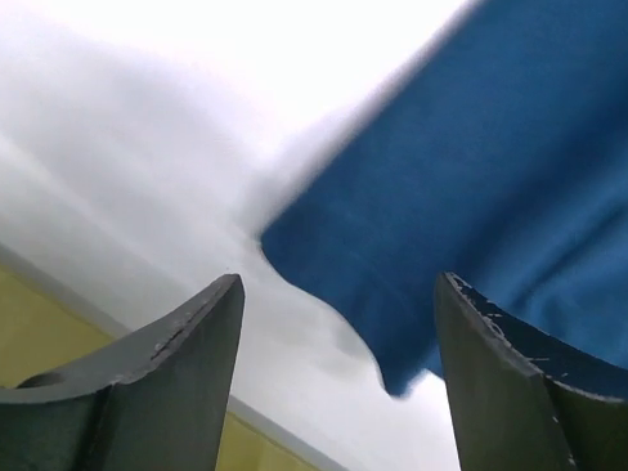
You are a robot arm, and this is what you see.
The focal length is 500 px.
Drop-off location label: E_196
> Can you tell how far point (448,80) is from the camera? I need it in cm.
17.0cm
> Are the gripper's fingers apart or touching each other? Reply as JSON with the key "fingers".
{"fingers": "apart"}
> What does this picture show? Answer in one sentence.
A close-up from a gripper's camera shows a piece of dark blue fabric lying on a white surface, with the two dark gripper fingers at the bottom.
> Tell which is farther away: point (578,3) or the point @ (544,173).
the point @ (544,173)
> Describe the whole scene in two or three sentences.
A dark blue cloth lies on a white surface and extends out of view on the right. Two dark gripper fingers reach in from the bottom edge, and a yellowish area shows in the lower left. The image is somewhat blurry.
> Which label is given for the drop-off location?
E_196
